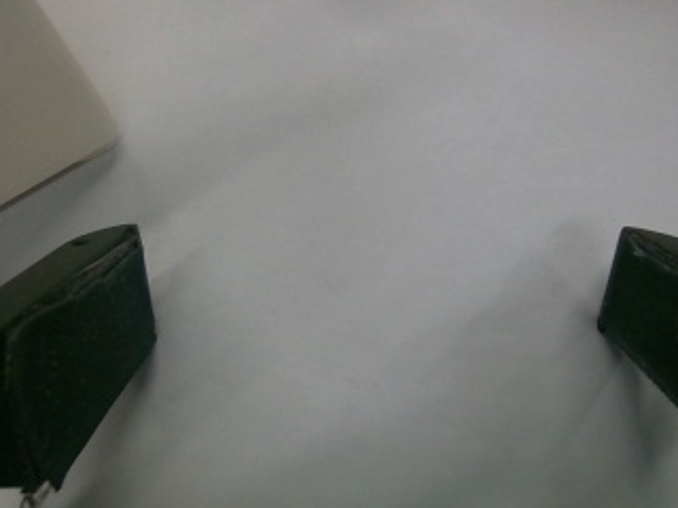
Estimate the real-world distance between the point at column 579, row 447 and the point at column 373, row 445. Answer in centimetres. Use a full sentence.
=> Going straight from the point at column 579, row 447 to the point at column 373, row 445 covers 4.0 cm.
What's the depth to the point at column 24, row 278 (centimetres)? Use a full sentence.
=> From the viewpoint of this photo, the point at column 24, row 278 is 6.6 cm away.
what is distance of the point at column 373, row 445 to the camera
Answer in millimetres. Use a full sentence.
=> The point at column 373, row 445 has a depth from the camera of 87 mm.
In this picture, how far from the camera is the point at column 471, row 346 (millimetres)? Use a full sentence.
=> The camera sees the point at column 471, row 346 at a depth of 95 mm.
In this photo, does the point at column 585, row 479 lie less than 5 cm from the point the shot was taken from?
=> No.
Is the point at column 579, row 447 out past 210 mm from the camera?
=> No.
